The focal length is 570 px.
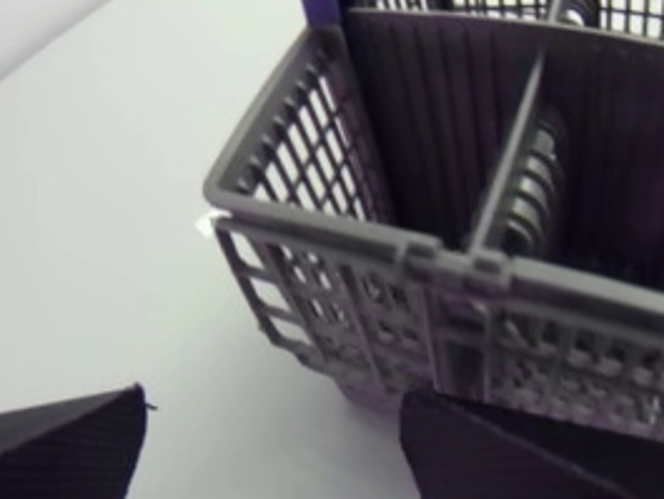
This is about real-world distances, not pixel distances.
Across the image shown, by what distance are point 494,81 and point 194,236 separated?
0.590ft

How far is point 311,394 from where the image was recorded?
0.707 ft

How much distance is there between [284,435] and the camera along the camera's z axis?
20.8cm

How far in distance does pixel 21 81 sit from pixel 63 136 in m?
0.15

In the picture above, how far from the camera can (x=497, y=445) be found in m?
0.07

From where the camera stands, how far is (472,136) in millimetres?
169

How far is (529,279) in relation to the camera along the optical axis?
9.0 cm

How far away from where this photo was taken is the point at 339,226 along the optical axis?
0.355 feet

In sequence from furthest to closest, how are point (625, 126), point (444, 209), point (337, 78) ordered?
point (444, 209)
point (337, 78)
point (625, 126)

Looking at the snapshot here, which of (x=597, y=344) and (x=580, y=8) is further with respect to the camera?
(x=580, y=8)

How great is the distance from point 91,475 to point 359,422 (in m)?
0.14

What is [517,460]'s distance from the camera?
0.06 meters

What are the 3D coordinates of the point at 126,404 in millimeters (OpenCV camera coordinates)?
(-36, 28, 93)

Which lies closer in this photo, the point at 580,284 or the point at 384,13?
the point at 580,284

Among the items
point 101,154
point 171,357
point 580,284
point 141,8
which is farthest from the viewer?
point 141,8

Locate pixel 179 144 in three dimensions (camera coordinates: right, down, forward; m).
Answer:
(-0.092, -0.065, 0.332)

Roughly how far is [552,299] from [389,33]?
96 millimetres

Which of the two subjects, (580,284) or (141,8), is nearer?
(580,284)

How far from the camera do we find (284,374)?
0.733 ft

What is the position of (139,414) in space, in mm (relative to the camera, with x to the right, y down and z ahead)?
(-36, 31, 99)

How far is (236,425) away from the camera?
0.21m

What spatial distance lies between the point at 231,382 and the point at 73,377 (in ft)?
0.28

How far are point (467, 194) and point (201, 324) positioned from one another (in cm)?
13.1
